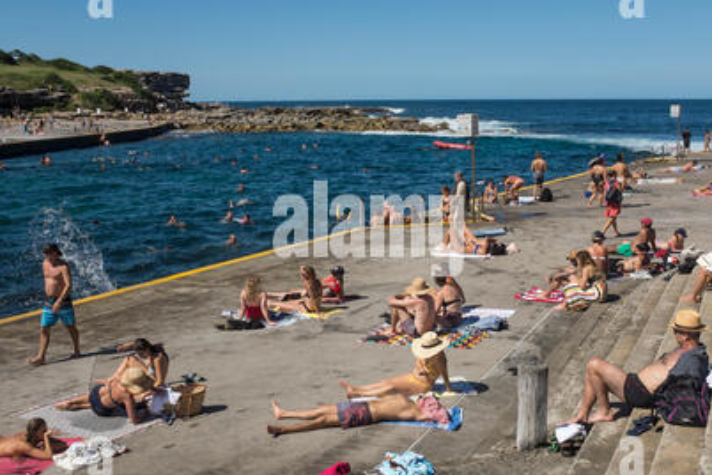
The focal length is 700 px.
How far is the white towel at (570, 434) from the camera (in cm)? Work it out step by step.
Endpoints: (554, 436), (586, 429)
True span ≈ 33.5 cm
Span in pixels = √((586 − 554)² + (436 − 429)²) = 33 px
Depth = focal length × true span / span in pixels = 700 × 33.5 / 33 = 710.6 cm
